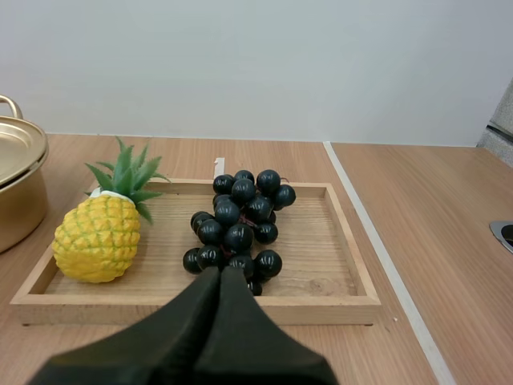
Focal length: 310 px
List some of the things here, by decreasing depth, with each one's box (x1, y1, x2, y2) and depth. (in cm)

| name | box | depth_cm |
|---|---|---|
| gold metal pot | [0, 95, 49, 253] | 28.7 |
| black grape bunch | [183, 170, 296, 296] | 27.1 |
| wooden tray | [11, 180, 380, 325] | 26.3 |
| yellow toy pineapple | [52, 138, 167, 283] | 21.3 |

